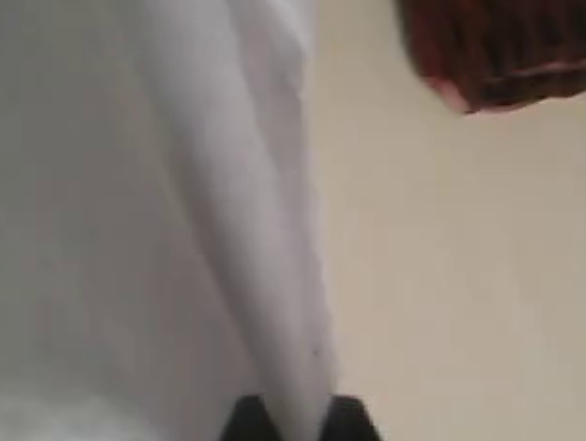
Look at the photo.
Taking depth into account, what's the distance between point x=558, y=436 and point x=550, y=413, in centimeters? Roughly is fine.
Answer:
~1 cm
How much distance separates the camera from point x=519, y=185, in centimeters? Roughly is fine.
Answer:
Around 39 cm.
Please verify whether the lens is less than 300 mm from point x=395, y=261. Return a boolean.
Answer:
False
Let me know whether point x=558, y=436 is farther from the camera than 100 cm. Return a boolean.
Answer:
False
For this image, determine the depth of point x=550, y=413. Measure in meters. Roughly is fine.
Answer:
Roughly 0.41 m.
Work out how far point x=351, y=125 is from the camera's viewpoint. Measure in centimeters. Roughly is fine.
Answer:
Its depth is about 35 cm.
